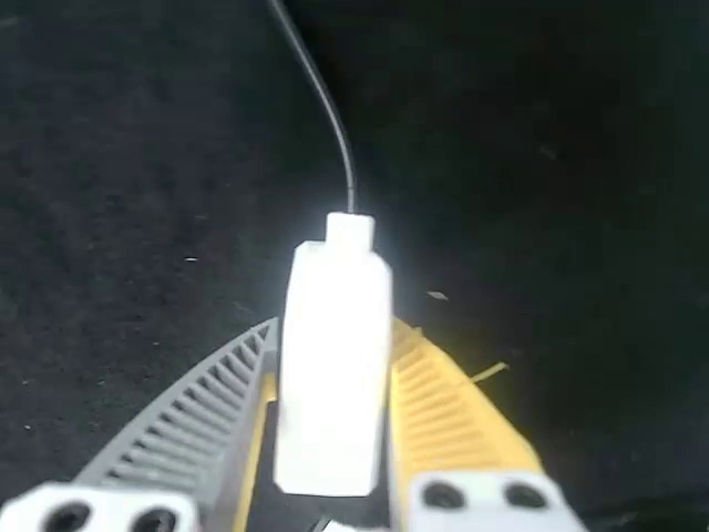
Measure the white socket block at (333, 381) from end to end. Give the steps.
Actual size ~ 6.1 cm
Edge pixels: (326, 494), (345, 214)
Size in pixels = sqrt((345 - 326)**2 + (494 - 214)**2) = 281 px
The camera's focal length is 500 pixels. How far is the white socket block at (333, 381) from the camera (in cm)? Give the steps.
Distance from the camera = focal length * actual size / size in pixels = 500 * 6.1 / 281 = 10.9 cm
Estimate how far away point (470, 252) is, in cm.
13.4
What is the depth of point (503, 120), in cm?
11.3
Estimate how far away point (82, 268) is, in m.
0.128
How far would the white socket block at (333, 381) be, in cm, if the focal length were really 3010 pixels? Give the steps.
Distance from the camera = focal length * actual size / size in pixels = 3010 * 6.1 / 281 = 65.3 cm
